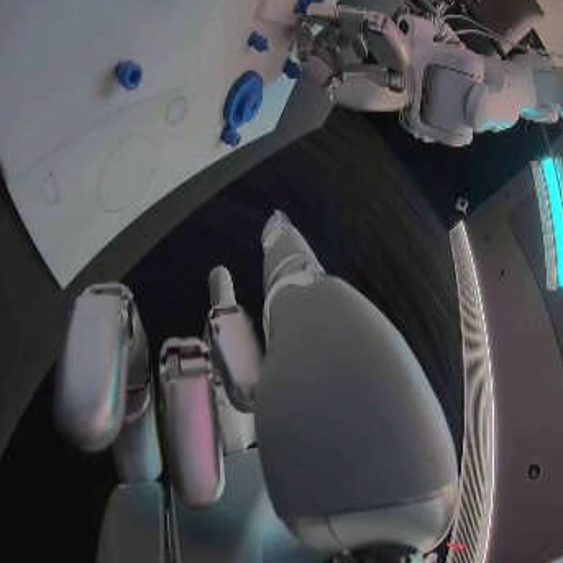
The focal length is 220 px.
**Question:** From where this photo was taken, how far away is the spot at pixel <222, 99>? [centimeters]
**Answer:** 21.4

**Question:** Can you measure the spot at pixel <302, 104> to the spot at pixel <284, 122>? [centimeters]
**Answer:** 6.4

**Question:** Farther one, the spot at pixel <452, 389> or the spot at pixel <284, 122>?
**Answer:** spot at pixel <452, 389>

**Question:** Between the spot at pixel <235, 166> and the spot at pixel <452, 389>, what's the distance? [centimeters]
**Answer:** 138.7

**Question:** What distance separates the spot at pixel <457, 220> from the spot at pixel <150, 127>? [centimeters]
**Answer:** 314.9

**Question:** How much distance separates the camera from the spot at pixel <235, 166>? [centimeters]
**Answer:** 38.2

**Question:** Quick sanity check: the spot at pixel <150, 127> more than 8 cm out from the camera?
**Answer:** yes

